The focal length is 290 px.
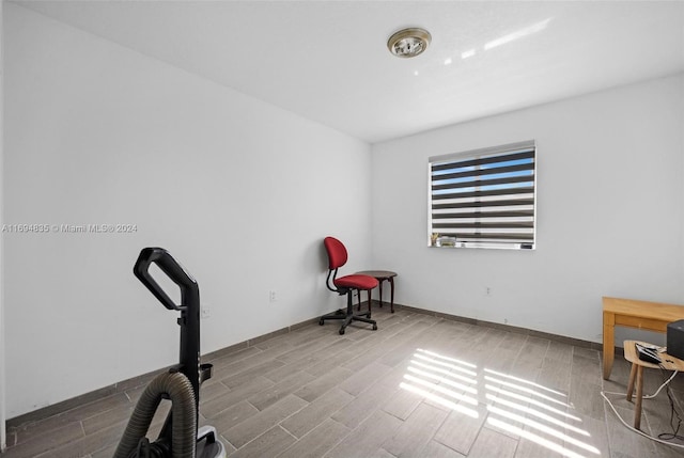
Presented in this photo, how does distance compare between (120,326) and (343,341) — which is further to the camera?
(343,341)

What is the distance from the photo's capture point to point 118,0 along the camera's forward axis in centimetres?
173

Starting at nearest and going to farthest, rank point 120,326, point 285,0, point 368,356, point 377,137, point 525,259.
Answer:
1. point 285,0
2. point 120,326
3. point 368,356
4. point 525,259
5. point 377,137

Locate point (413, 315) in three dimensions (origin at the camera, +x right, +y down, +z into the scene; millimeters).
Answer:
(984, 1199, 3969)

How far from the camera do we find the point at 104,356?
2.04 m

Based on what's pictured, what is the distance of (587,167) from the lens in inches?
113

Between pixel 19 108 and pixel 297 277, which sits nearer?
pixel 19 108

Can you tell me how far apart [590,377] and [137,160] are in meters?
3.96

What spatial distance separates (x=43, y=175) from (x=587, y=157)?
14.7 feet

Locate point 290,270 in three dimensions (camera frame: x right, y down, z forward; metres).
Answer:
(-0.61, 0.49, 3.36)

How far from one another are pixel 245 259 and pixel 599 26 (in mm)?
3323

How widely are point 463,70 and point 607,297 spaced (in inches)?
99.4

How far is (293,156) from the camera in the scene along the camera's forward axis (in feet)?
11.1

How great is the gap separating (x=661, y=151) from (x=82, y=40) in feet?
15.3

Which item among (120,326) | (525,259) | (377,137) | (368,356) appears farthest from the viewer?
(377,137)

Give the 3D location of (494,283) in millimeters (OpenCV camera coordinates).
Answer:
(1827, 654, 3439)

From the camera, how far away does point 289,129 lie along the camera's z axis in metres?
3.33

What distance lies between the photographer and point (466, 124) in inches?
143

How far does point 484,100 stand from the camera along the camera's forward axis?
302cm

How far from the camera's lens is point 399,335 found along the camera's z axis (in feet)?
10.5

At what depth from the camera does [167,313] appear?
2330 mm

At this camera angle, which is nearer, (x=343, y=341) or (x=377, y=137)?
(x=343, y=341)

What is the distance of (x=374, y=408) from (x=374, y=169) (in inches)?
136
